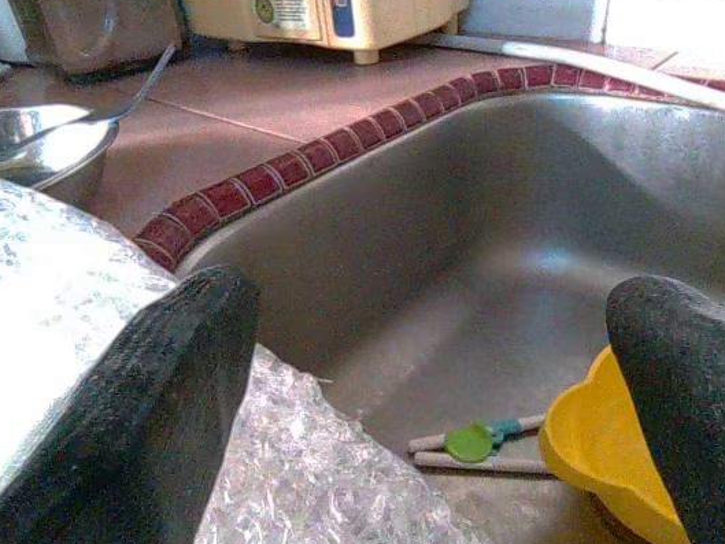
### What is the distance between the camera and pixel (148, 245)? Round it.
23 centimeters

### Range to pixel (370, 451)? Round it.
11 centimeters

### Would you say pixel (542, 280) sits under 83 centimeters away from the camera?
yes

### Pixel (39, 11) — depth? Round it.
42 centimeters

